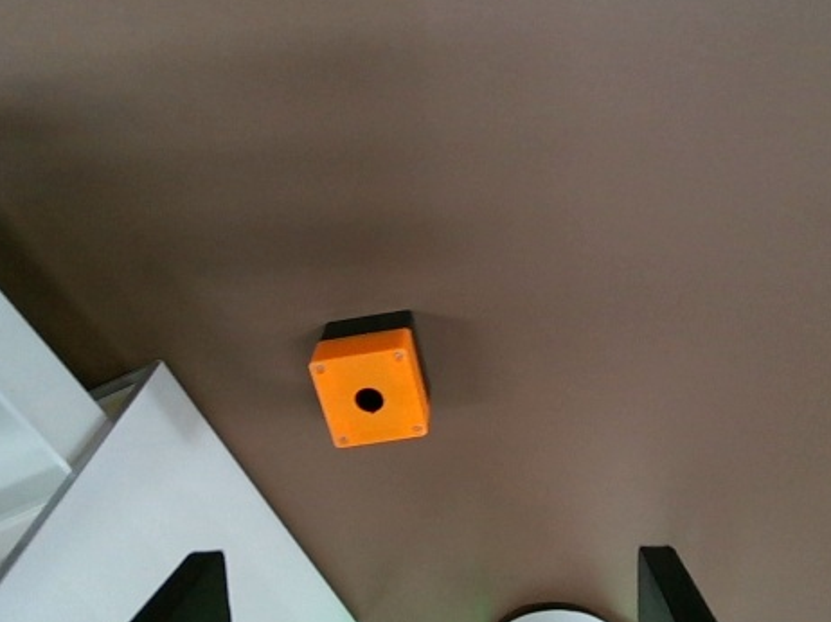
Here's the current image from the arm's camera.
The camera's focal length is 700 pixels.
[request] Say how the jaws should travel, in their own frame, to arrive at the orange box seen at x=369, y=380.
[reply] left 6.5 centimeters, down 3.3 centimeters, forward 34.1 centimeters
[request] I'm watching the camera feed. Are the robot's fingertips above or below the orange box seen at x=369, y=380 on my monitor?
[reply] below
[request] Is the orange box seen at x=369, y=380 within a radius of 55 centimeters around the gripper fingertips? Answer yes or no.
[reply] yes
